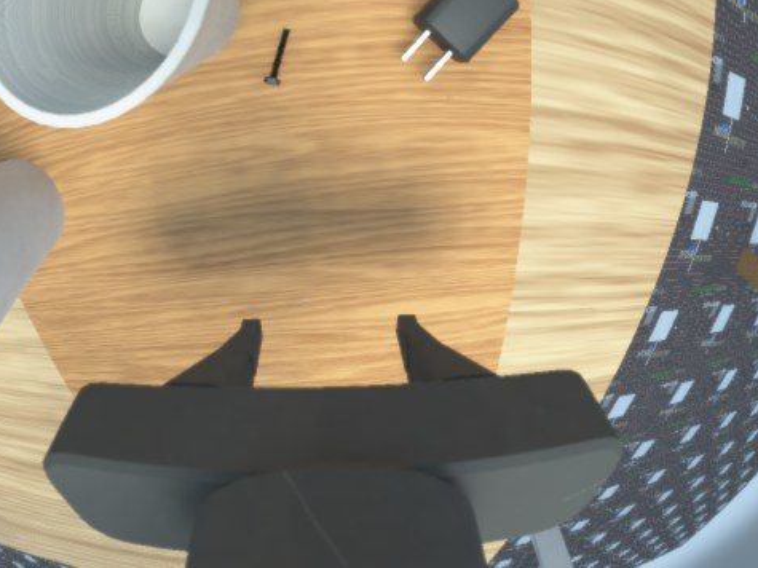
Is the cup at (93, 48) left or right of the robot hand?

left

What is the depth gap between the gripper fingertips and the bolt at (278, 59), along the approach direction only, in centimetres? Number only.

6.1

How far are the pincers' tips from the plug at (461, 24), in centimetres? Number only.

13.0

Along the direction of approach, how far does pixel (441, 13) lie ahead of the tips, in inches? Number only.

1.9

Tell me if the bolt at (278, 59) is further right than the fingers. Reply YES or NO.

NO

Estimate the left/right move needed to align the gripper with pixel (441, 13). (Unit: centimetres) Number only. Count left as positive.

-4.4

